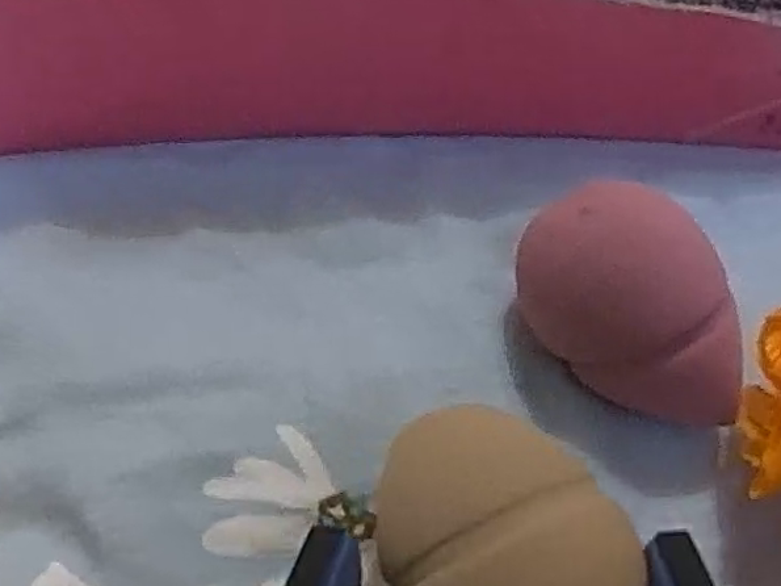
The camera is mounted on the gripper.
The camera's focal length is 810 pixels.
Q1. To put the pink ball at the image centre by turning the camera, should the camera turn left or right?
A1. right

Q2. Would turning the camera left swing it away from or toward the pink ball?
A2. away from

